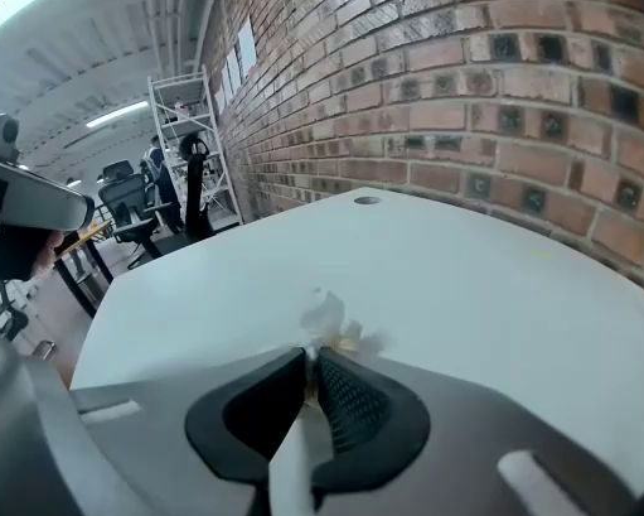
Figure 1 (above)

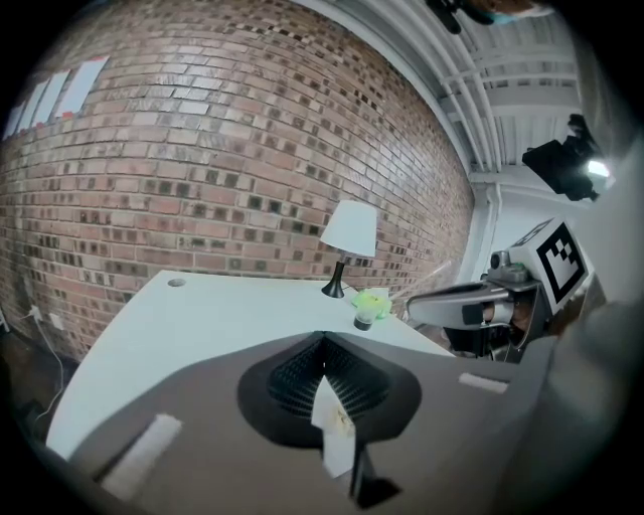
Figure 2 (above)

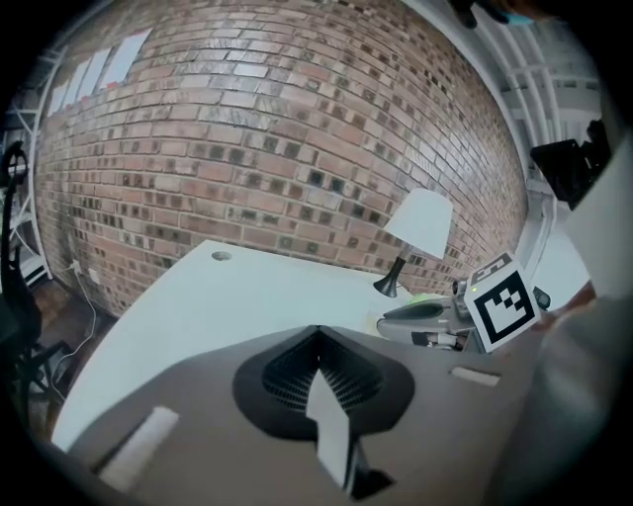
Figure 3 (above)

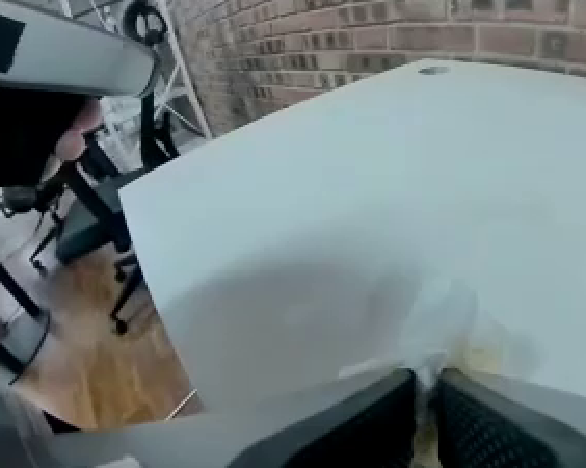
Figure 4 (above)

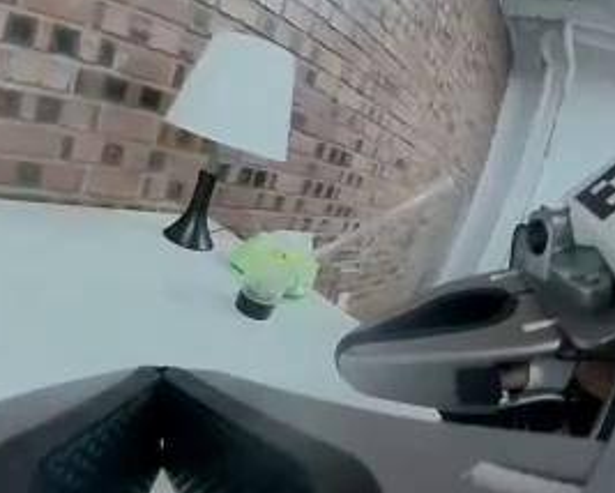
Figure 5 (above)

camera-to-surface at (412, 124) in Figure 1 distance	32.0 centimetres
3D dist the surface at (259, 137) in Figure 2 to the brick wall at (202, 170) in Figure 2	23.4 centimetres
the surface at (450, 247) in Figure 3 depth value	73.4 centimetres
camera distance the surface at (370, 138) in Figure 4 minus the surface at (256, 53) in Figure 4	-87.9 centimetres
